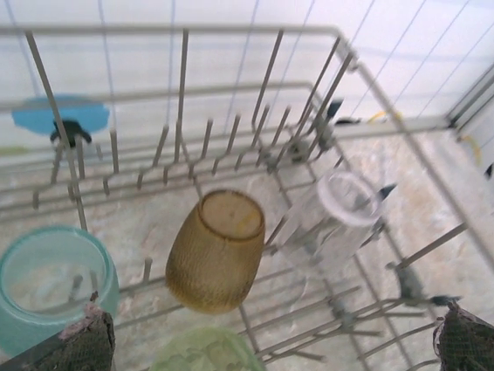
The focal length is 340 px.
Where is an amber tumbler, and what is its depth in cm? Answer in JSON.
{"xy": [216, 250], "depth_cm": 22.9}
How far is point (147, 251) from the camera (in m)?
0.341
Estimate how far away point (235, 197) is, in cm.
25.4
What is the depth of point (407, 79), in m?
0.510
